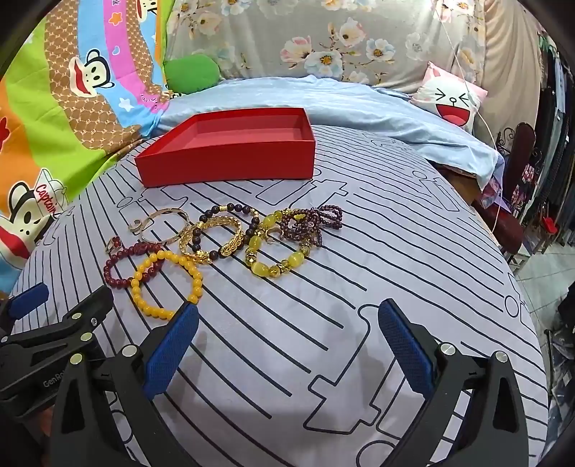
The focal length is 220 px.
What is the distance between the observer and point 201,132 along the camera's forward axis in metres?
0.43

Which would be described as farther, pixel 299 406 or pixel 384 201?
pixel 384 201

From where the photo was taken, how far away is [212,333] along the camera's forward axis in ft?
0.44

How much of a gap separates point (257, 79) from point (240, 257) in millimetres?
1242

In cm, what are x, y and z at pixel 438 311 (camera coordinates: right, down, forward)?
(11.6, 5.4, 13.9)

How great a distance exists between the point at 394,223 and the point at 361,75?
128.5 cm

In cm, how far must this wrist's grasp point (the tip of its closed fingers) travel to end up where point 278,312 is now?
2.2

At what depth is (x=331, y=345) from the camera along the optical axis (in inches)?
5.06

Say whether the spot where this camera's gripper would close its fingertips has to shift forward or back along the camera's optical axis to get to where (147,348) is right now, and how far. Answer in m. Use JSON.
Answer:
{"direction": "back", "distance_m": 0.061}

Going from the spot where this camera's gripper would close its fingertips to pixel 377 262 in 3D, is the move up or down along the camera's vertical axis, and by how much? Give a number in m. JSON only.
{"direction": "up", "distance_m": 0.019}

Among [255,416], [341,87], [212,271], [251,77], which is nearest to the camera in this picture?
[255,416]

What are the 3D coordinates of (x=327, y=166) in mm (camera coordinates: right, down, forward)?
(54, -106, 299)

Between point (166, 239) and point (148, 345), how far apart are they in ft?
0.48

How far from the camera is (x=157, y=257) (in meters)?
0.17

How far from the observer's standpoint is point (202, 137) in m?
0.41

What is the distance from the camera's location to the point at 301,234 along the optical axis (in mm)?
193

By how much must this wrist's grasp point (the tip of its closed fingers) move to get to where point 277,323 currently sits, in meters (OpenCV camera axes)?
(-0.009, 0.017, 0.011)

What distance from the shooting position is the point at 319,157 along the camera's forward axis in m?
0.32

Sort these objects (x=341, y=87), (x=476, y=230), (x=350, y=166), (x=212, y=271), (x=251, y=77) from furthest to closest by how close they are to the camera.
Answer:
(x=251, y=77) → (x=341, y=87) → (x=350, y=166) → (x=476, y=230) → (x=212, y=271)

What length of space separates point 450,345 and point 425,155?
62.6 cm

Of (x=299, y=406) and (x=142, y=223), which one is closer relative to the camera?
(x=299, y=406)

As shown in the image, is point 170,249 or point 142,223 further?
point 142,223

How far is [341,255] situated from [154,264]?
6.32 inches

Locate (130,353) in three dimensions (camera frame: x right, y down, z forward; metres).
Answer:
(-0.060, 0.042, 0.060)

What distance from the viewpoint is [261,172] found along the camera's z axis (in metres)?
0.26

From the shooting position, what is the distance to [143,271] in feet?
0.52

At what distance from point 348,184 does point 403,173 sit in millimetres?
110
